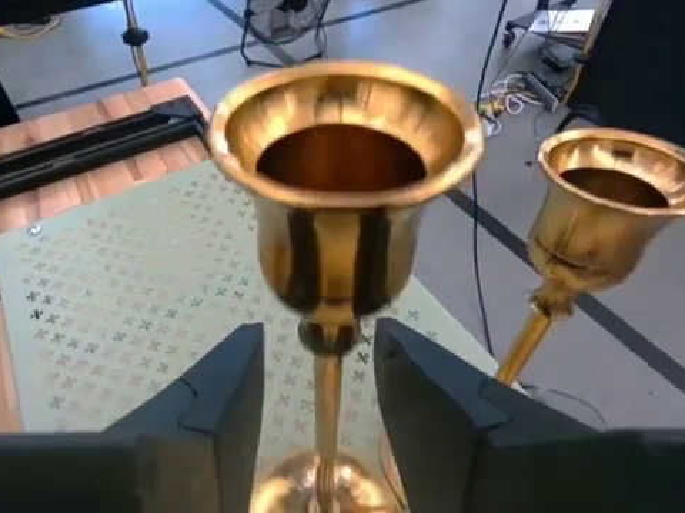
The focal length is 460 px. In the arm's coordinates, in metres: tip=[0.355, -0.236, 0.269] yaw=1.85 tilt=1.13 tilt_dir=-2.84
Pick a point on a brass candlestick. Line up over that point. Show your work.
Brass candlestick: pixel (338, 230)
Where the gripper would land: (316, 507)
Error right in the picture: about 0.001 m
Error up in the picture: about -0.016 m (measured in the arm's xy plane; from this camera angle, the point appears above the landing spot)
Picture right, in the arm's axes = (cos(yaw), sin(yaw)) = (cos(1.85), sin(1.85)) = (-0.276, 0.961)
Picture up, in the arm's axes = (-sin(yaw), cos(yaw)) = (-0.961, -0.276)
Move = error right * picture right + error up * picture up = 0.001 * (-0.276, 0.961) + (-0.016) * (-0.961, -0.276) = (0.015, 0.005) m
Goal = tip + move = (0.355, -0.236) + (0.015, 0.005) = (0.370, -0.231) m
Length of the move = sqrt(0.015^2 + 0.005^2) = 0.016 m
Lined up already (within 0.02 m)? 0.016 < 0.02, so yes
